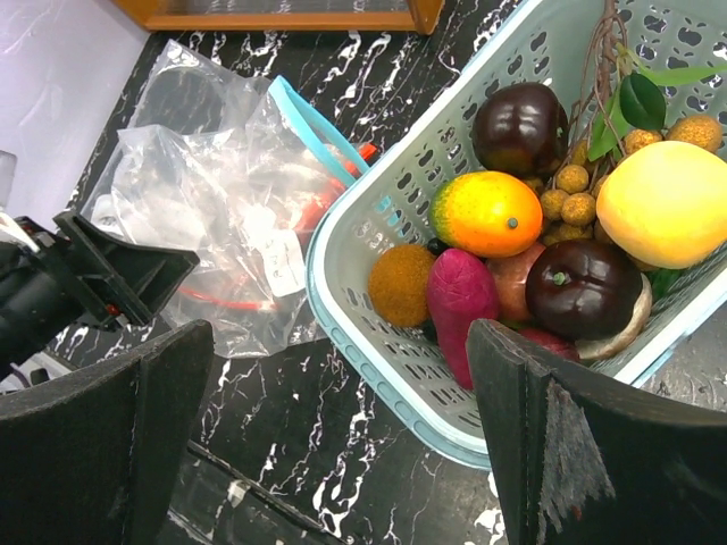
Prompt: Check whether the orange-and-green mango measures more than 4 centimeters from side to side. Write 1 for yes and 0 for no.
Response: 1

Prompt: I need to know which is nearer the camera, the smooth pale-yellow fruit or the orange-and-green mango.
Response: The smooth pale-yellow fruit

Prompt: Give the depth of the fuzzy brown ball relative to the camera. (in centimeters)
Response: 31.3 centimeters

